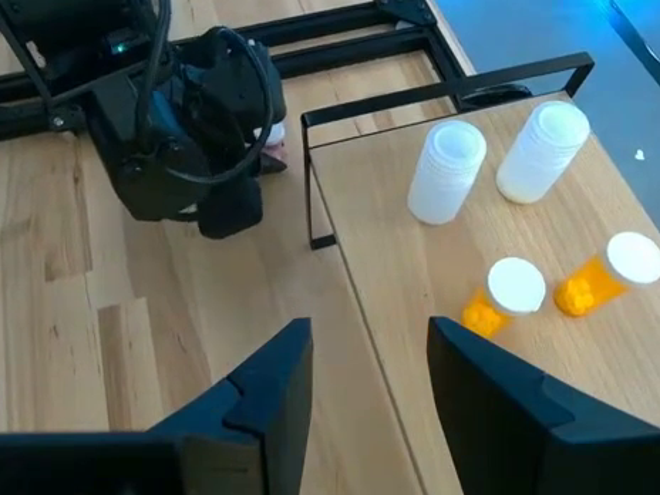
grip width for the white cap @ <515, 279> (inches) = 1
